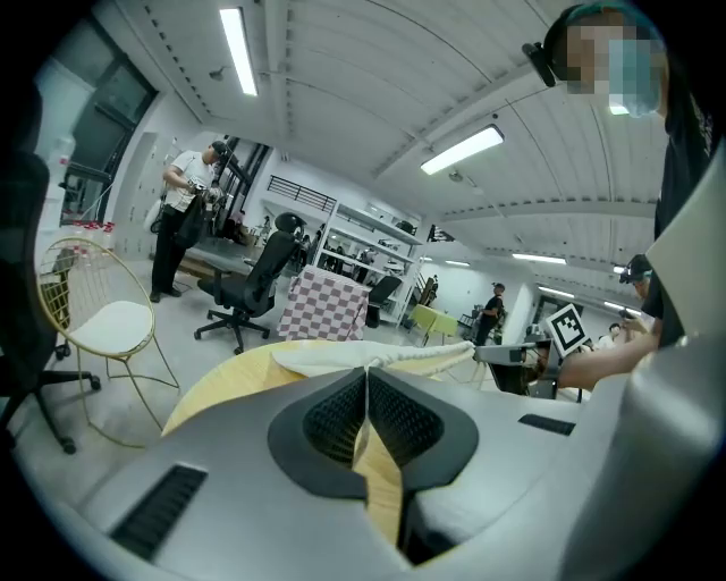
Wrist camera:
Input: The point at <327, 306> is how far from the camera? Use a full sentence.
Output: In camera coordinates, the point at <327, 306> has a depth of 1.47 m.
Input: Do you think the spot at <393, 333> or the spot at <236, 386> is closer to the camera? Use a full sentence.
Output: Looking at the spot at <393, 333> and the spot at <236, 386>, what sits nearer the lens is the spot at <236, 386>.
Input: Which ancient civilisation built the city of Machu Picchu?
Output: The Inca civilisation
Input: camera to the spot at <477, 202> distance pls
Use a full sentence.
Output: The spot at <477, 202> sits 2.78 m from the camera.
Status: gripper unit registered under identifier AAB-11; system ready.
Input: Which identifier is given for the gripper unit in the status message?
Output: The identifier given is AAB-11.
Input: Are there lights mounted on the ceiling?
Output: Yes, there are lights mounted on the ceiling.
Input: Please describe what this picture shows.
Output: The picture is a wide-angle view past a gripper's dark, textured jaws toward a bright indoor workspace with several people, chairs, tables and shelving.
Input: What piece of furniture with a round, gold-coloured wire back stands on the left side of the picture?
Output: It is a chair with a white seat.
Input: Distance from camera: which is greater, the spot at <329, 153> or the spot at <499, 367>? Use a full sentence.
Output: In this photo, of the spot at <329, 153> and the spot at <499, 367>, the more distant one is the spot at <329, 153>.
